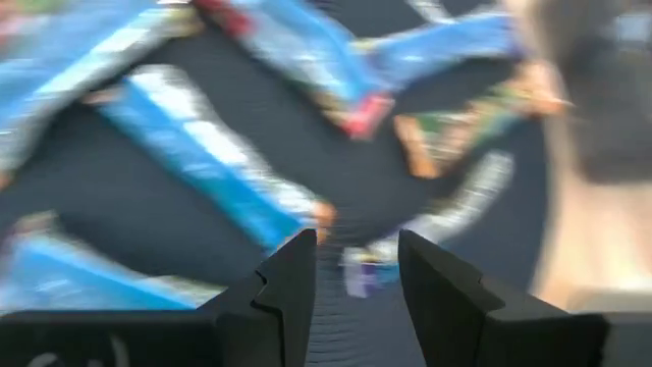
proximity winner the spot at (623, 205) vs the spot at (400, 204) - The spot at (400, 204).
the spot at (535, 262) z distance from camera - 249 mm.
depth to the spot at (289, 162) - 198 mm.
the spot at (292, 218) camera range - 176 mm.
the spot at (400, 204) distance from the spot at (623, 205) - 229 mm.
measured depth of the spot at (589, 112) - 267 mm.
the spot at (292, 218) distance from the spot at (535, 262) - 196 mm.
